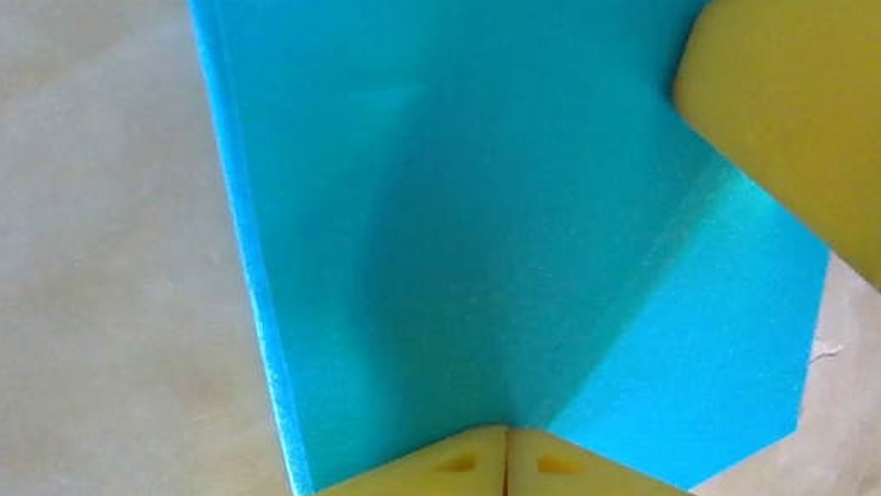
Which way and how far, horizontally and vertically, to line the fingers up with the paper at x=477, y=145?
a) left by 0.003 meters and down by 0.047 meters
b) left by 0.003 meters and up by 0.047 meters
b
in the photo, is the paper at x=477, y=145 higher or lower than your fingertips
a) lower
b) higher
b
